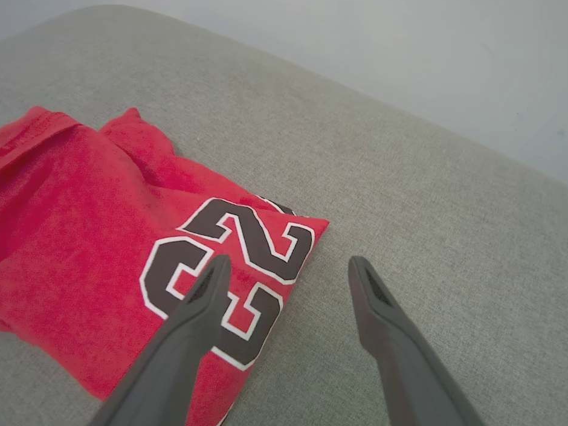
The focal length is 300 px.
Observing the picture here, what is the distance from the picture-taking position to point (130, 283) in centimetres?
15.7

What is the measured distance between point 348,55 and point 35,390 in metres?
0.583

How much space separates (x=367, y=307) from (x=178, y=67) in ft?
1.197

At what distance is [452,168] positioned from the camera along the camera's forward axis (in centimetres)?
27.7

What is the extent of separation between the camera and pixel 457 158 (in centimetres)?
28.7

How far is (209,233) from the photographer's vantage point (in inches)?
6.66

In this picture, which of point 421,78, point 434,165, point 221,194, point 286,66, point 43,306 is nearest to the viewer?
point 43,306

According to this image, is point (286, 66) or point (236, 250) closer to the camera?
point (236, 250)

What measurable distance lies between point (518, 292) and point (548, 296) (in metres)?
0.023

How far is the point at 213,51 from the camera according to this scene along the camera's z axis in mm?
382

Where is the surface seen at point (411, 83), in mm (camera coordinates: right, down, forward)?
(213, -216, 491)

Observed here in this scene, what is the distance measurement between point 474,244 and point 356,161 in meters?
0.116

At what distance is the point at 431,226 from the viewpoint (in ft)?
0.759

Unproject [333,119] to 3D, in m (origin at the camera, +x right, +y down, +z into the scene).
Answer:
(0.051, -0.096, 0.308)

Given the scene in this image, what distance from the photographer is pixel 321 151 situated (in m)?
0.274

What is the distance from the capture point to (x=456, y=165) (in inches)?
11.00

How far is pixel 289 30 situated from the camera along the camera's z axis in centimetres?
55.7

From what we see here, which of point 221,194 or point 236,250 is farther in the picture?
point 221,194

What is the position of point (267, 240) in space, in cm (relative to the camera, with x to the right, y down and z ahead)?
(-1.0, 1.6, 17.5)

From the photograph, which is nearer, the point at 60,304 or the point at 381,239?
the point at 60,304

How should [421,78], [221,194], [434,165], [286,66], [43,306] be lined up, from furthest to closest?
[421,78] → [286,66] → [434,165] → [221,194] → [43,306]

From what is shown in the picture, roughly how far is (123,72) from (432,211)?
0.360 metres

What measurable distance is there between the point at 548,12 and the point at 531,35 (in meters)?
0.030
